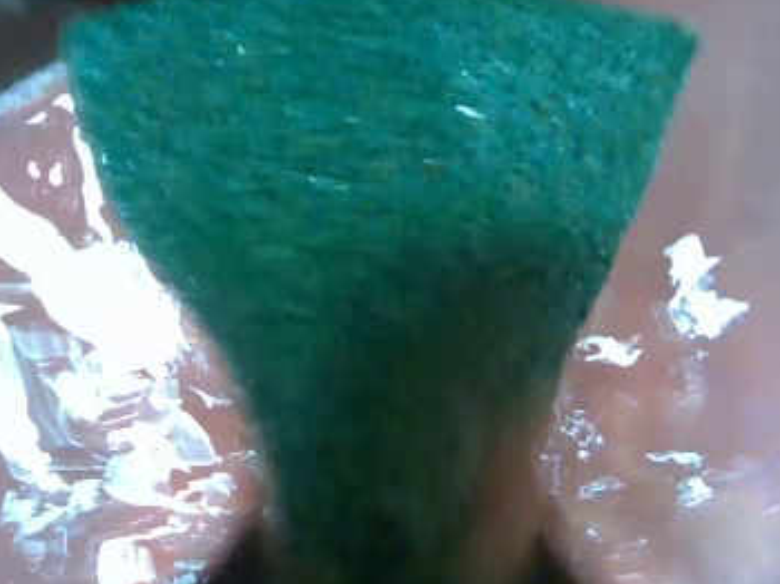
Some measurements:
Before grasping the sponge, what lateral and vertical alignment move is needed? (Unit: meters) Roughly is fine. Count right and up as positive. +0.00, +0.05
